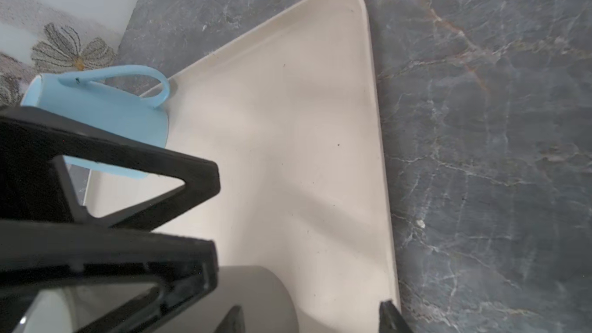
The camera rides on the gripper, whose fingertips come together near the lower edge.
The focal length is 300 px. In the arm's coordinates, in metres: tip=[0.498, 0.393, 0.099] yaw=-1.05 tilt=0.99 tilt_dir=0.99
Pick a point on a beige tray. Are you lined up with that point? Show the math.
Beige tray: at (272, 107)
Where the gripper would land if it went straight down: (391, 305)
Gap right in the image ≈ -0.081 m
Gap up in the image ≈ 0.130 m
Image right, in the arm's axes = (cos(yaw), sin(yaw)) = (cos(-1.05), sin(-1.05)) = (0.498, -0.867)
Image up, in the arm's axes = (-sin(yaw), cos(yaw)) = (0.867, 0.498)
Move = gap right * image right + gap up * image up = -0.081 * (0.498, -0.867) + 0.130 * (0.867, 0.498) = (0.072, 0.135) m
Goal = tip + move = (0.498, 0.393) + (0.072, 0.135) = (0.570, 0.528) m
Length of the move = sqrt(0.072^2 + 0.135^2) = 0.153 m
Lined up (within 0.02 m)? 0.153 >= 0.02, so no
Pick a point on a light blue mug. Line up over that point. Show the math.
Light blue mug: at (70, 94)
Where the gripper would land if it went straight down: (391, 305)
Gap right in the image ≈ -0.232 m
Gap up in the image ≈ 0.150 m
Image right, in the arm's axes = (cos(yaw), sin(yaw)) = (cos(-1.05), sin(-1.05)) = (0.498, -0.867)
Image up, in the arm's axes = (-sin(yaw), cos(yaw)) = (0.867, 0.498)
Move = gap right * image right + gap up * image up = -0.232 * (0.498, -0.867) + 0.150 * (0.867, 0.498) = (0.015, 0.276) m
Goal = tip + move = (0.498, 0.393) + (0.015, 0.276) = (0.513, 0.669) m
Length of the move = sqrt(0.015^2 + 0.276^2) = 0.276 m
Lined up before moving (within 0.02 m)? 0.276 >= 0.02, so no
